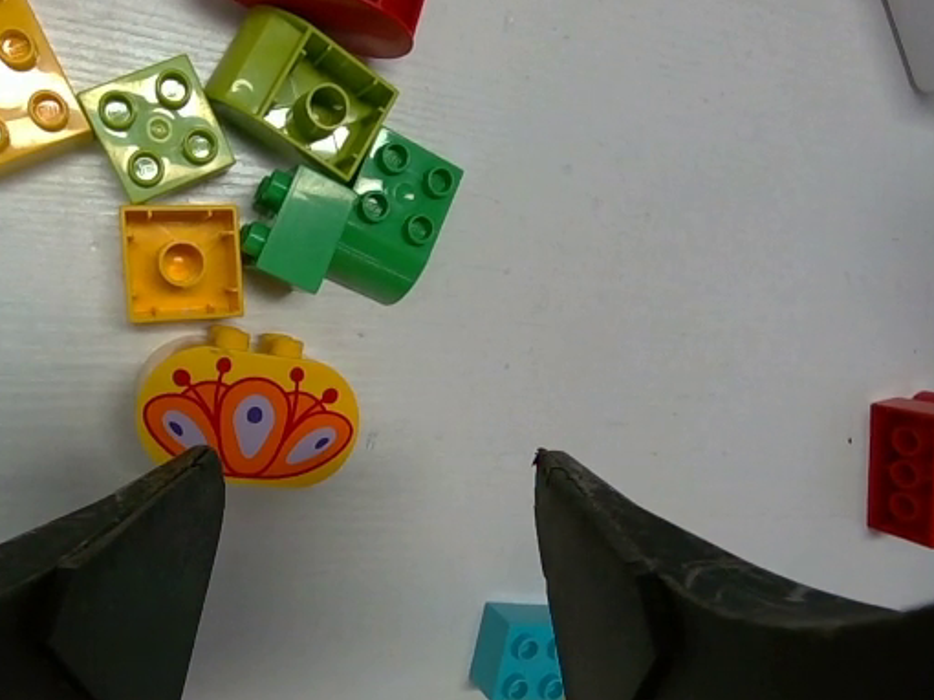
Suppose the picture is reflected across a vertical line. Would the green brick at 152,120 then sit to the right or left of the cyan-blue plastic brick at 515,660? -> right
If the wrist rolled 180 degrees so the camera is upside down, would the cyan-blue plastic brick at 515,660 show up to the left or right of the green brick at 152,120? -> left
